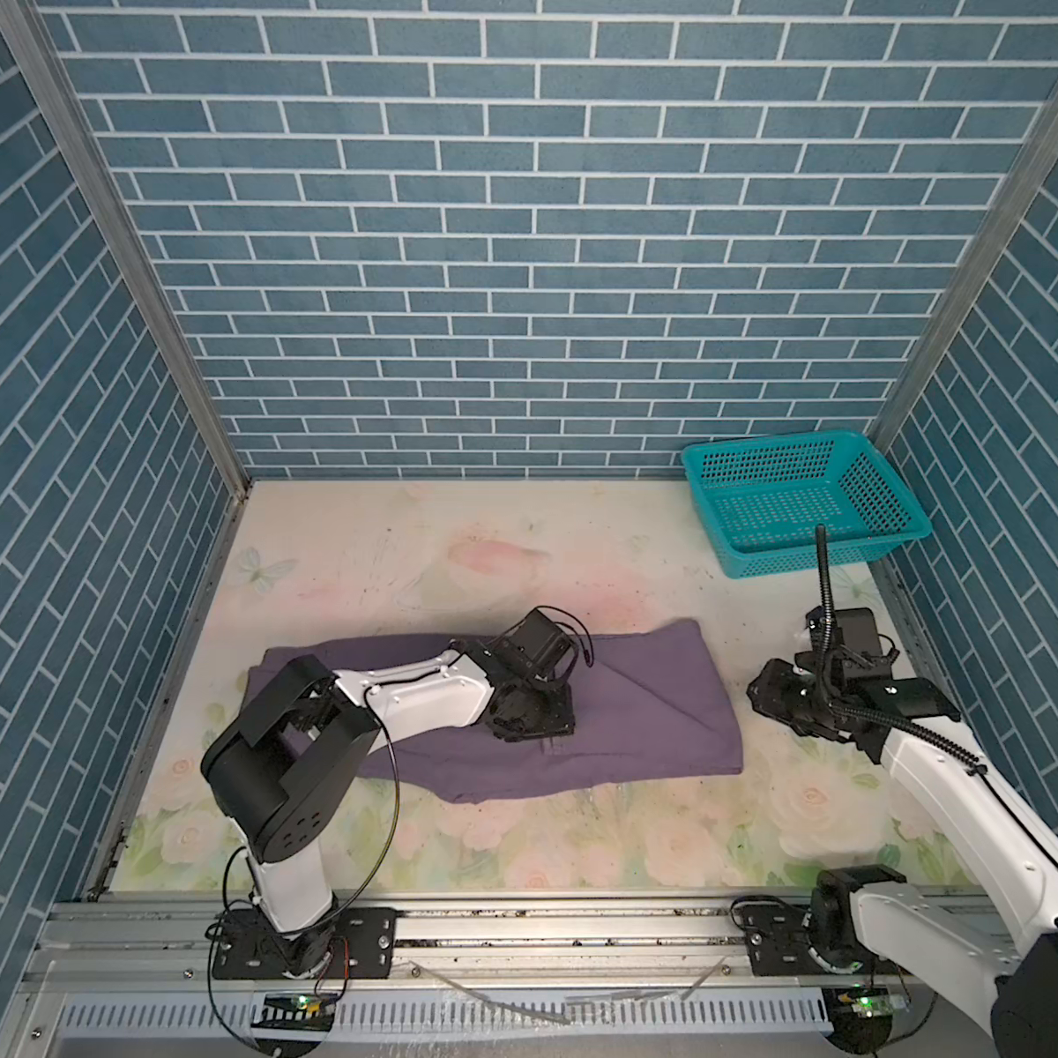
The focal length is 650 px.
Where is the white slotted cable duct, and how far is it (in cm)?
(586, 1012), 71.5 cm
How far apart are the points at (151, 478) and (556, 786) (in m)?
0.754
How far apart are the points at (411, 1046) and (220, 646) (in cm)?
60.4
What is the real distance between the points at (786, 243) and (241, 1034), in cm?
118.6
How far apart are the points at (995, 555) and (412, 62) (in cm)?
99.4
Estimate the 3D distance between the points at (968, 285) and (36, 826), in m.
1.420
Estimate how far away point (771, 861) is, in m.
0.817
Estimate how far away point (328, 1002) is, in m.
0.717
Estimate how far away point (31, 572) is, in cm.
73.8
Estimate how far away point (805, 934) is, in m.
0.752
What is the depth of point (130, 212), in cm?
88.0
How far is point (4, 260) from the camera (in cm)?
70.5
